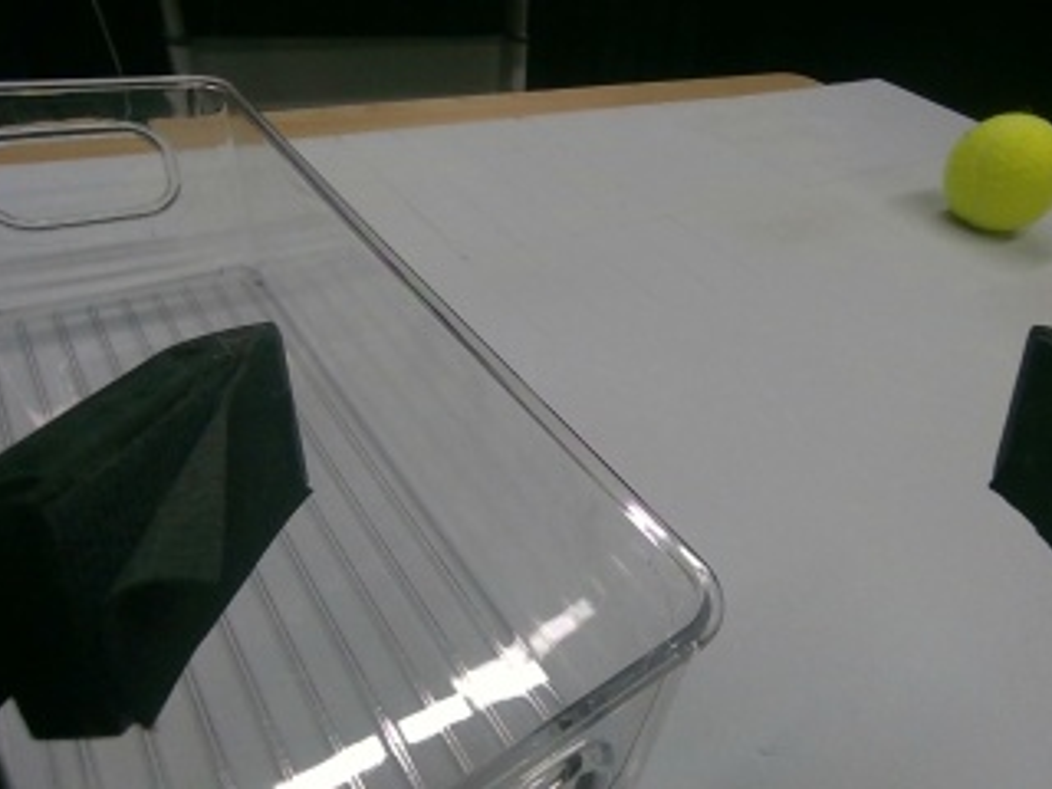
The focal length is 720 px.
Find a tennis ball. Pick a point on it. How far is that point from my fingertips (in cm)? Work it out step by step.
Where the fingertips would meet: at (649, 364), depth: about 10.8 cm
Tennis ball: at (1007, 172), depth: about 39.6 cm
Ahead = object depth - fingertip depth = 39.6 - 10.8 = 28.8 cm
Right of the fingertips: about 21.2 cm
Down from the fingertips: about -12.0 cm
Total distance = sqrt(ahead^2 + right^2 + down^2) = sqrt(28.8^2 + 21.2^2 + (-12.0)^2) = 37.7 cm
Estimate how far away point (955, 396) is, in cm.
29.4
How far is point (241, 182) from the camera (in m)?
0.26
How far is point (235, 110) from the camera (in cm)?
24.1
